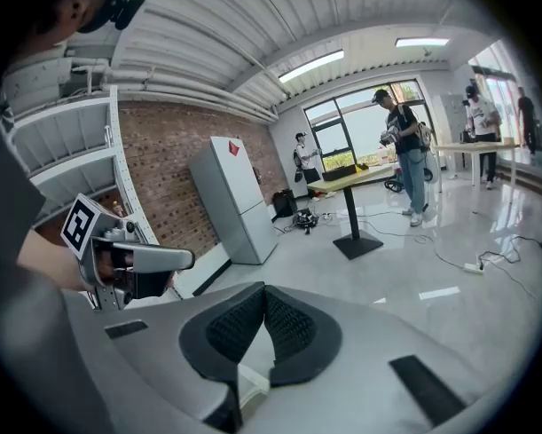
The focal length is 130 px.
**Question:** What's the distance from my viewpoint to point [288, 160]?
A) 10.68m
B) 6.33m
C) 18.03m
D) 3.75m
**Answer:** D) 3.75m

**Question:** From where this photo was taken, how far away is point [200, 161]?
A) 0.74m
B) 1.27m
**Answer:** B) 1.27m

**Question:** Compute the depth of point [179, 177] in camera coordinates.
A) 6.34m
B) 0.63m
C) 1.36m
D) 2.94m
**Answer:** C) 1.36m

